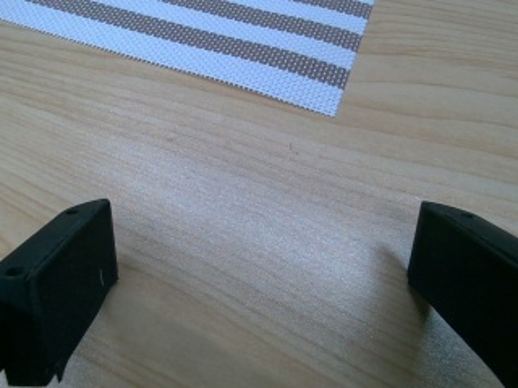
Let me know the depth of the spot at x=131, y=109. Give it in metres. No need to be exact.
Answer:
approx. 0.13 m
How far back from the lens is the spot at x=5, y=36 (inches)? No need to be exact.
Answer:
approx. 6 in
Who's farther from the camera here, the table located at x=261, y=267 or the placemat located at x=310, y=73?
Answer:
the placemat
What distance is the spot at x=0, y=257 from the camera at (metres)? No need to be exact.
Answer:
approx. 0.10 m
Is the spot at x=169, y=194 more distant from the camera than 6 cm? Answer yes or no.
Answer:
yes
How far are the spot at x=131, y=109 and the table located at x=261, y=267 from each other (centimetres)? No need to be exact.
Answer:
approx. 8 cm
